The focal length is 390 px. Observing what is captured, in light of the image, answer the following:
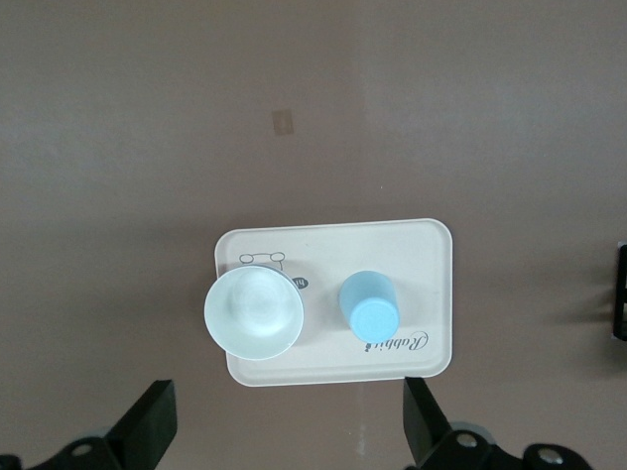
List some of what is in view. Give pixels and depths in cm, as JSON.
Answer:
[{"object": "tray", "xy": [303, 366], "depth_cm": 53.0}]

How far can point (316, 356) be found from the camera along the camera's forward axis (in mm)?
527

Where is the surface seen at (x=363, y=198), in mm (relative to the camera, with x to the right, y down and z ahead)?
(64, -46, 491)

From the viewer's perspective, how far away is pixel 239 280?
48.9cm

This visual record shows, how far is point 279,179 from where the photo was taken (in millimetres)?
488

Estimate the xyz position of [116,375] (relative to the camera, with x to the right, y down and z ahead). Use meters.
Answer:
(-0.278, 0.199, 0.538)

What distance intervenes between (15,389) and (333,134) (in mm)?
572

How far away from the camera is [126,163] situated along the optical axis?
1.600ft

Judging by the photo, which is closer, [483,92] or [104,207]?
[483,92]

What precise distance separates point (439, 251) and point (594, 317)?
0.236 meters

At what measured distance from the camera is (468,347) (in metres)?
0.524

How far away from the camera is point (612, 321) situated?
0.514m

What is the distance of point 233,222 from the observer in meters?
0.499

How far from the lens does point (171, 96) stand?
0.473 meters

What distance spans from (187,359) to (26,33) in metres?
0.453

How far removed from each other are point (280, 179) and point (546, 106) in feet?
1.114

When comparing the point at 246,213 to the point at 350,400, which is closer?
the point at 246,213

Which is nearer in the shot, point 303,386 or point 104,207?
point 104,207
